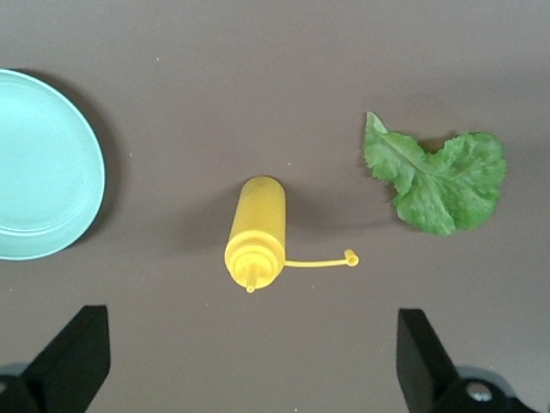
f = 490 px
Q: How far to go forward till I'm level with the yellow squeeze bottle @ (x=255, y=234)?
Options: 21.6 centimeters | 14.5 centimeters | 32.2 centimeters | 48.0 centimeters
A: 21.6 centimeters
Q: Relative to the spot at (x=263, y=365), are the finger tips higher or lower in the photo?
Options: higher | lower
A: higher
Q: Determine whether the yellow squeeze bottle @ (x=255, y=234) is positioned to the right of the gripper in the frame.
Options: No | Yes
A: No
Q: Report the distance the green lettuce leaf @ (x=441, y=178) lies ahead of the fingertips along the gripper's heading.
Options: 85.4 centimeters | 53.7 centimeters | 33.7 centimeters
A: 33.7 centimeters
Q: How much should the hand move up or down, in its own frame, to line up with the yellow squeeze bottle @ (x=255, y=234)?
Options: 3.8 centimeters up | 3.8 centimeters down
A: 3.8 centimeters down
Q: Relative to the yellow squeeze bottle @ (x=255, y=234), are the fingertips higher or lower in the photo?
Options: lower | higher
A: lower
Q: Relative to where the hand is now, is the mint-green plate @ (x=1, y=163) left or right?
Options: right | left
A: left
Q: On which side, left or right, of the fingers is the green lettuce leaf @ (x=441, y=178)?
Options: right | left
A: right
